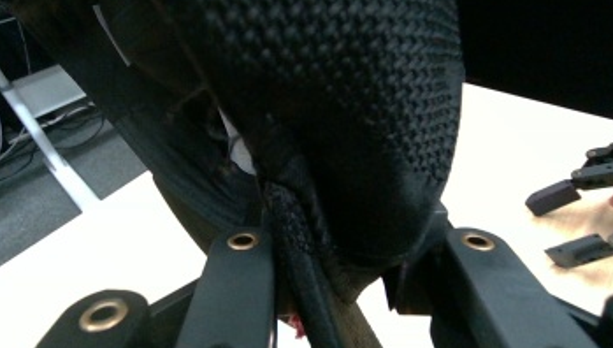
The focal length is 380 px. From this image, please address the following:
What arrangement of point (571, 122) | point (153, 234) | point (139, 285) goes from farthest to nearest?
point (571, 122)
point (153, 234)
point (139, 285)

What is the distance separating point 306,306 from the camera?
6.8 centimetres

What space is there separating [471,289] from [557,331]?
13 millimetres

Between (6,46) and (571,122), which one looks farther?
(6,46)

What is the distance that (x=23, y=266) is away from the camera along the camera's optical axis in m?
0.37

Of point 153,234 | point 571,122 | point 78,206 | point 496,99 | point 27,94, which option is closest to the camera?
point 153,234

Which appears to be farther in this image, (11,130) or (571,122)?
(11,130)

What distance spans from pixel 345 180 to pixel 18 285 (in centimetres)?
41.1

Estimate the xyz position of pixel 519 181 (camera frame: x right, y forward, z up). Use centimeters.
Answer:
(21.5, 38.5, -0.8)

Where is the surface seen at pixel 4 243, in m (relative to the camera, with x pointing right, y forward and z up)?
(-0.992, 1.228, -0.228)

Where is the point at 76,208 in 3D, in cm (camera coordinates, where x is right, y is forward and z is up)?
(-81.1, 132.1, -12.0)

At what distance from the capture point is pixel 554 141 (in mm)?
424

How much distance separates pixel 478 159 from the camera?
41.5cm

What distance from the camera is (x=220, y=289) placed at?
6.2 centimetres

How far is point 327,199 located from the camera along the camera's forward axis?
66mm

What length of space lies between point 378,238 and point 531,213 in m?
0.35

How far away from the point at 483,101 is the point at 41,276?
536 millimetres

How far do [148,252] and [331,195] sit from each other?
34.5 cm

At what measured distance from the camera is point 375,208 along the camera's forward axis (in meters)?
0.07

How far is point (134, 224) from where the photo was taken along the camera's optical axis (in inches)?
15.47

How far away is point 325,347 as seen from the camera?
0.07 m

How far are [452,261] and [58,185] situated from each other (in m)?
1.66

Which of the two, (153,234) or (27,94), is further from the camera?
(27,94)
